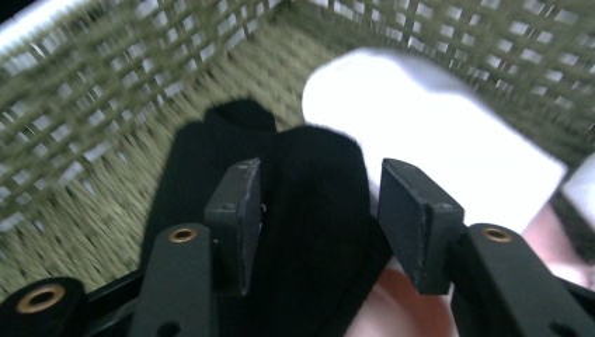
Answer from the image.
Q: Estimate how far the point at [160, 51] lies from the point at [535, 138] in the physical scene. Answer in a sentence.
A: I'd say 0.187m.
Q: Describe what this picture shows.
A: A black gripper with two jaws is over a greenish woven basket holding black, white and pink fabric items that look like socks or other clothing.
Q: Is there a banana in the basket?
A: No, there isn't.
Q: What's the distance to the pink cloth at [555, 232] from the camera position? Answer in a sentence.
A: The depth is 0.118m.
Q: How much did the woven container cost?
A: The photo can't show what it cost, so I can't tell.
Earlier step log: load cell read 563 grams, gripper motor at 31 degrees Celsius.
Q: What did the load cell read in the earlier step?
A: The load cell read 563 grams.
